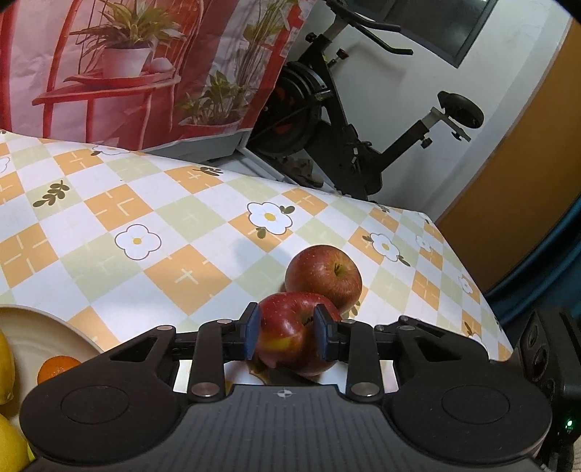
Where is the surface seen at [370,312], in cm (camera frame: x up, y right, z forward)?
(-7.2, 9.2, 27.5)

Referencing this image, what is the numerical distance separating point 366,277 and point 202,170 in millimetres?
245

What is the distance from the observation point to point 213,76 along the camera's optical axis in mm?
767

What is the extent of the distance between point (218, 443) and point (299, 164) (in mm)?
1399

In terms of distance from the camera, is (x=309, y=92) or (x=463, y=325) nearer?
(x=463, y=325)

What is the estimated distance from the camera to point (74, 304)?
0.15 metres

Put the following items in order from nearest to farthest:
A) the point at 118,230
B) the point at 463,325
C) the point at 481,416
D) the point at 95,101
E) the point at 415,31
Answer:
1. the point at 481,416
2. the point at 118,230
3. the point at 463,325
4. the point at 95,101
5. the point at 415,31

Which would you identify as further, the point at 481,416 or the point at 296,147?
the point at 296,147

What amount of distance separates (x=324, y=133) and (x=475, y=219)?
2.480 ft

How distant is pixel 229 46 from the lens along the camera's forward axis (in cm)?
70.9

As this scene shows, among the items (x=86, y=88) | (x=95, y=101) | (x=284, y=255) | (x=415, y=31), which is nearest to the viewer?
(x=284, y=255)

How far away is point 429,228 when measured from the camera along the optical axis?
51.2 cm

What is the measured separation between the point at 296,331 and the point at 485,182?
802 millimetres

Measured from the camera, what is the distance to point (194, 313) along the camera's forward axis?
0.647 feet

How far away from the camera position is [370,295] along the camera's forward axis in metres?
0.29

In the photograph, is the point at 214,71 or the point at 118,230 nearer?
the point at 118,230

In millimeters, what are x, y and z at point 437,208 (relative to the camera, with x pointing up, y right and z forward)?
(190, 795, 1244)

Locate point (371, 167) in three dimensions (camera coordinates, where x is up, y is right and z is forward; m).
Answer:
(0.331, 0.372, 1.088)

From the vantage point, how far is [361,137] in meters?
1.29

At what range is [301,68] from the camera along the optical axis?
1023 millimetres

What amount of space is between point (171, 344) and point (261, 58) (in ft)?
3.55

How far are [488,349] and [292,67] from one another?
1244mm

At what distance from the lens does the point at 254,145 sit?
132.2 centimetres
